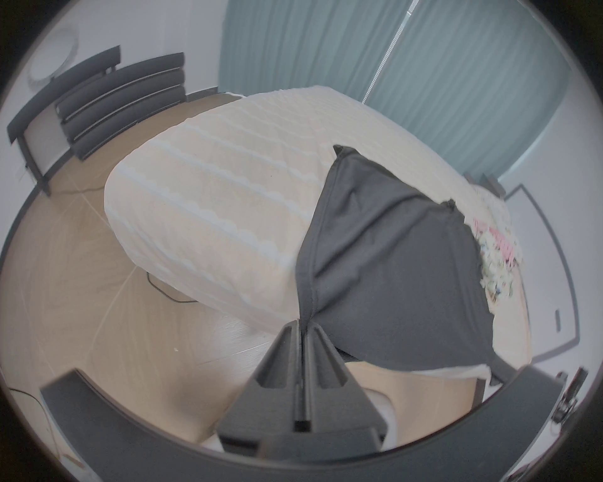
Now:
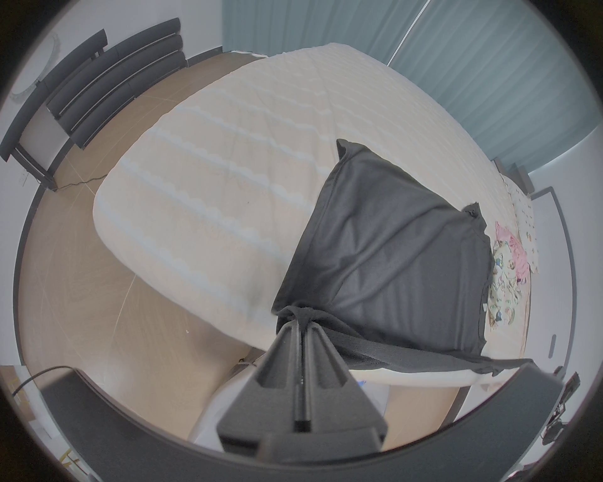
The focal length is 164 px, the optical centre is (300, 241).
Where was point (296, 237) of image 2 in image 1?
[312, 202]
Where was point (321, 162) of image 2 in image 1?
[324, 159]
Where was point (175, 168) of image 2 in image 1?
[205, 149]
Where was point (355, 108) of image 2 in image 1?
[342, 130]
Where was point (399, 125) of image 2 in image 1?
[378, 143]
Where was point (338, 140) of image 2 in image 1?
[334, 145]
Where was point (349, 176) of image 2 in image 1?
[346, 167]
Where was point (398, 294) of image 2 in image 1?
[404, 253]
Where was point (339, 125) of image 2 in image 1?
[331, 139]
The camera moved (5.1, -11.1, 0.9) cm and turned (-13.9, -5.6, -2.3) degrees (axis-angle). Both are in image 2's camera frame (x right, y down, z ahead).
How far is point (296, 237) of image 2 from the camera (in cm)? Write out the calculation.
Same point in image 1: (312, 202)
Lens distortion: small
With the camera's turn undone = (312, 202) rotated by (13.9, 5.6, 2.3) degrees = (333, 156)
Parallax in y = 156 - 237 = -81 px
Pixels from centre = 156 - 241 = -85 px
Depth = (focal length * move down - pixels from centre * move ahead) / parallax = (164 * (-11.1) - (-85) * 0.9) / (-81) = (-1820.4 - (-76.5)) / (-81) = -1743.9 / (-81) = 21.5 cm
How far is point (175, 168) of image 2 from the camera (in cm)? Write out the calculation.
Same point in image 1: (205, 149)
Lens distortion: too large to triangulate
Depth by eye ~ 19.7 cm
